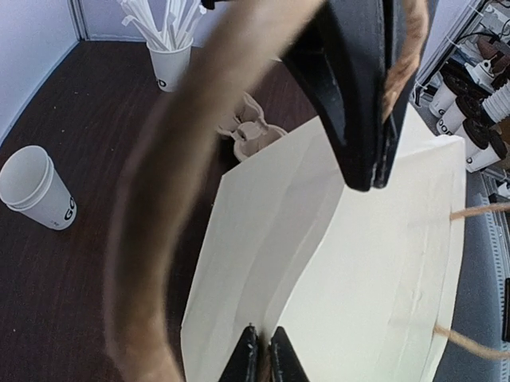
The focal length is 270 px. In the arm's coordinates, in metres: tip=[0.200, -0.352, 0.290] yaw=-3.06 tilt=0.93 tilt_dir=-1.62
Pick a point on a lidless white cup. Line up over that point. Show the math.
Lidless white cup: at (34, 191)
Spot straight below the gripper: (231, 332)
Error right in the image ≈ -0.259 m
Error up in the image ≈ 0.125 m
Image right, in the arm's axes = (cos(yaw), sin(yaw)) = (cos(-3.06), sin(-3.06)) = (-0.997, -0.082)
Image up, in the arm's axes = (-sin(yaw), cos(yaw)) = (0.082, -0.997)
Move = error right * image right + error up * image up = -0.259 * (-0.997, -0.082) + 0.125 * (0.082, -0.997) = (0.268, -0.103) m
Target = tip + move = (0.200, -0.352) + (0.268, -0.103) = (0.468, -0.455) m
Distance to move = sqrt(0.268^2 + (-0.103)^2) = 0.287 m
Lined up already (within 0.02 m)? 0.287 >= 0.02, so no
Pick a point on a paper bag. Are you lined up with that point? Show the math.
Paper bag: at (344, 267)
Spot straight below the gripper: (231, 332)
Error right in the image ≈ 0.079 m
Error up in the image ≈ 0.052 m
Image right, in the arm's axes = (cos(yaw), sin(yaw)) = (cos(-3.06), sin(-3.06)) = (-0.997, -0.082)
Image up, in the arm's axes = (-sin(yaw), cos(yaw)) = (0.082, -0.997)
Move = error right * image right + error up * image up = 0.079 * (-0.997, -0.082) + 0.052 * (0.082, -0.997) = (-0.074, -0.058) m
Target = tip + move = (0.200, -0.352) + (-0.074, -0.058) = (0.126, -0.410) m
Distance to move = sqrt((-0.074)^2 + (-0.058)^2) = 0.094 m
Lined up (within 0.02 m)? 0.094 >= 0.02, so no
